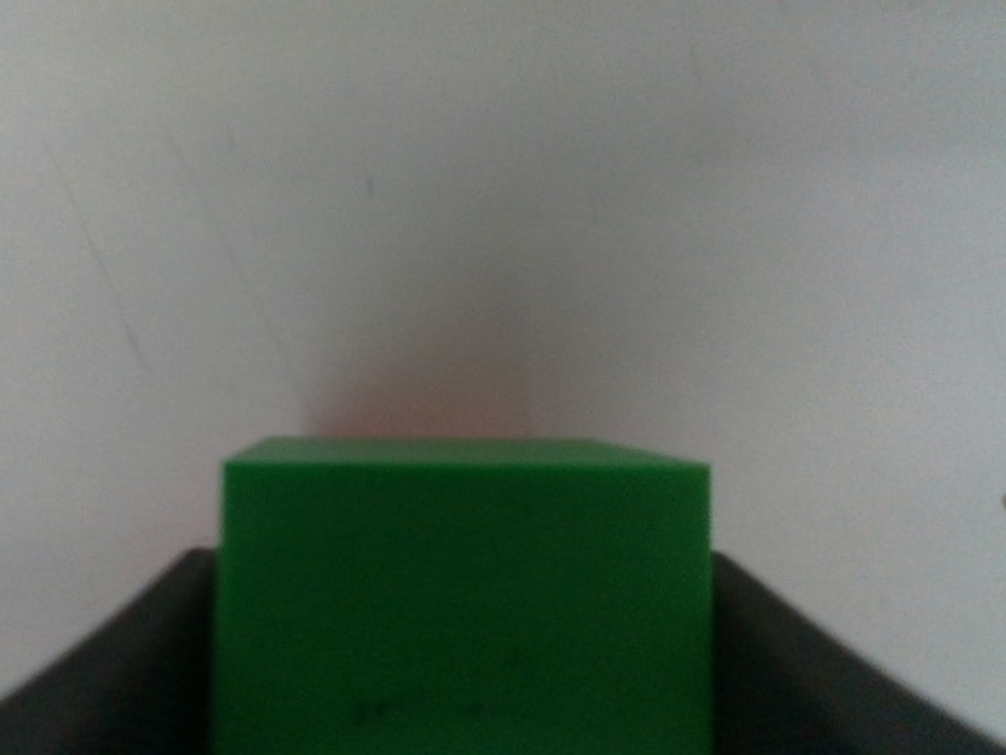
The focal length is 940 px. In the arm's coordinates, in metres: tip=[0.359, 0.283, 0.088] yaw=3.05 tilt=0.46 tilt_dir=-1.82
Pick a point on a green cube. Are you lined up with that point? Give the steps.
Green cube: pixel (466, 577)
Going straight down, the gripper lands at: (438, 638)
Error right in the picture ≈ 0.000 m
Error up in the picture ≈ 0.010 m
Picture right, in the arm's axes = (cos(yaw), sin(yaw)) = (cos(3.05), sin(3.05)) = (-0.996, 0.091)
Picture up, in the arm's axes = (-sin(yaw), cos(yaw)) = (-0.091, -0.996)
Move = error right · picture right + error up · picture up = 0.000 · (-0.996, 0.091) + 0.010 · (-0.091, -0.996) = (-0.001, -0.010) m
Target = tip + move = (0.359, 0.283) + (-0.001, -0.010) = (0.358, 0.273) m
Length of the move = √((-0.001)² + (-0.010)²) = 0.010 m
Lined up (within 0.02 m)? 0.010 < 0.02, so yes
